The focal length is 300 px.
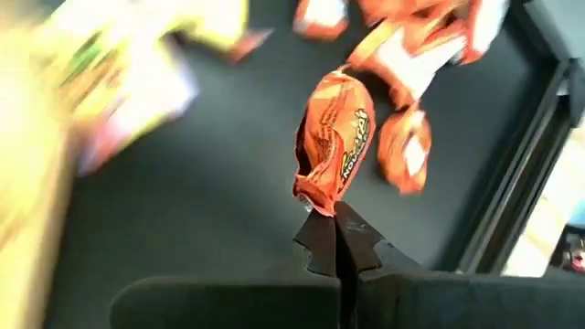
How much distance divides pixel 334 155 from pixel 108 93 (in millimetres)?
148

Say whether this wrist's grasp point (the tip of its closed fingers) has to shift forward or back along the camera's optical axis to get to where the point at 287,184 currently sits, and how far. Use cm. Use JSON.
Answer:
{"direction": "forward", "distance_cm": 12.9}

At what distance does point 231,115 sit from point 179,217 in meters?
0.081

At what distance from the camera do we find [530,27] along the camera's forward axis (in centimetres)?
33.2

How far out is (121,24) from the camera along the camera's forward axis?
0.167 meters

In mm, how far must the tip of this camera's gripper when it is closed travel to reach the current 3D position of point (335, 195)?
12

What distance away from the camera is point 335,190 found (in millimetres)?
100

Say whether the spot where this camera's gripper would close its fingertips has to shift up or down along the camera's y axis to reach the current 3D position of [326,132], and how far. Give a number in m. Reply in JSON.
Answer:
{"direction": "up", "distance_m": 0.030}

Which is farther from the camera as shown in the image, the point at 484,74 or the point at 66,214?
the point at 484,74

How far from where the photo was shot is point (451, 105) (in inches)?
12.02

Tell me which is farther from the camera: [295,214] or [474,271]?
[474,271]

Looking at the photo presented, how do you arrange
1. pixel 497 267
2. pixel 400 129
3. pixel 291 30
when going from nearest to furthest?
1. pixel 291 30
2. pixel 400 129
3. pixel 497 267

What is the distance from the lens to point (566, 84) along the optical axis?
355mm

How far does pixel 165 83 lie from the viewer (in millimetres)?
186

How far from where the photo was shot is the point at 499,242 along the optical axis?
35.1 centimetres

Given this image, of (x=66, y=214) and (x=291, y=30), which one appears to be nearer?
(x=66, y=214)

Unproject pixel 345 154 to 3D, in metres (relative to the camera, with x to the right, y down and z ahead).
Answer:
(0.017, -0.004, 0.106)

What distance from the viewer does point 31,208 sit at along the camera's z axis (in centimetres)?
15.6

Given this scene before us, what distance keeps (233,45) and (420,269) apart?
18.9 cm

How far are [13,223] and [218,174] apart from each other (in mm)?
112

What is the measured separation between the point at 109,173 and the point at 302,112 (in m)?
0.141

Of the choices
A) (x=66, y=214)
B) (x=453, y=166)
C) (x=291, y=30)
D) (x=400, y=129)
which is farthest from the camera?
(x=453, y=166)

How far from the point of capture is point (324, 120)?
4.20 inches

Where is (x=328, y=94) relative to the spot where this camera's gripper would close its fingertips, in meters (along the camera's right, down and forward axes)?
(0.002, -0.045, 0.002)

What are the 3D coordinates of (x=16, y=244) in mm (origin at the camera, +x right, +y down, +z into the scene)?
(-152, 43, 159)

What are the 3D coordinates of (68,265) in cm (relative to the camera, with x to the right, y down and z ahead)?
(-14.2, 6.2, 18.2)
